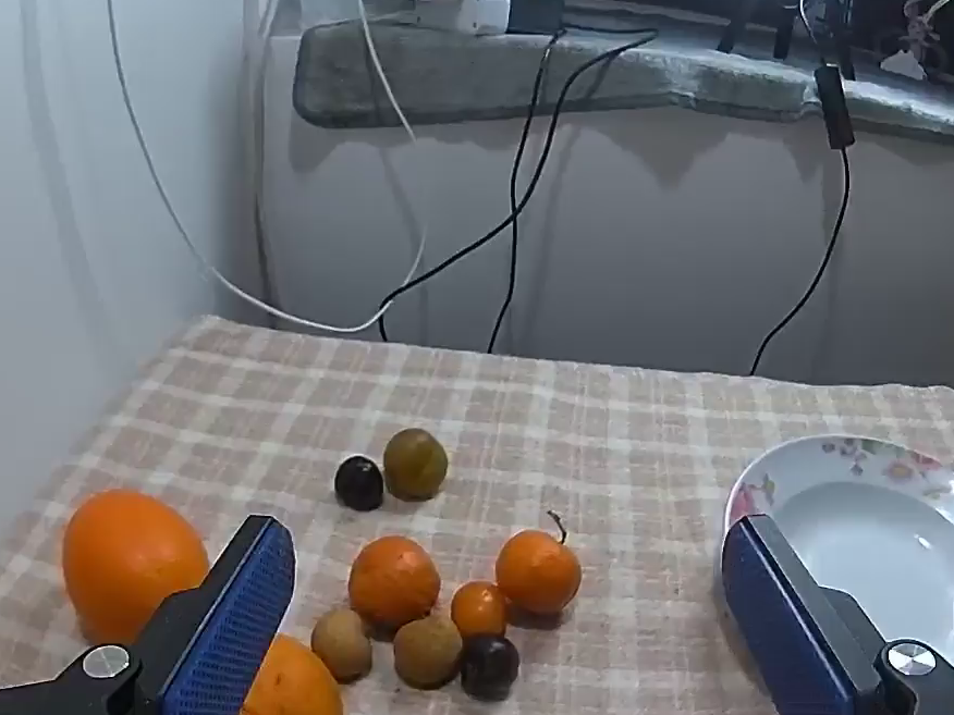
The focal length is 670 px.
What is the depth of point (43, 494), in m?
0.303
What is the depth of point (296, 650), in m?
0.208
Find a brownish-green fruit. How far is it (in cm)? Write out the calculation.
Pixel: (415, 465)
Opposite edges: (415, 428), (415, 500)
Apparent size = 500 - 428 = 72 px
Actual size ≈ 3.7 cm
Depth = focal length · actual size / apparent size = 670 · 3.7 / 72 = 34.4 cm
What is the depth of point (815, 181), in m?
0.533
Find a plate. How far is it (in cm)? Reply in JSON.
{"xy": [893, 528], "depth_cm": 31.7}
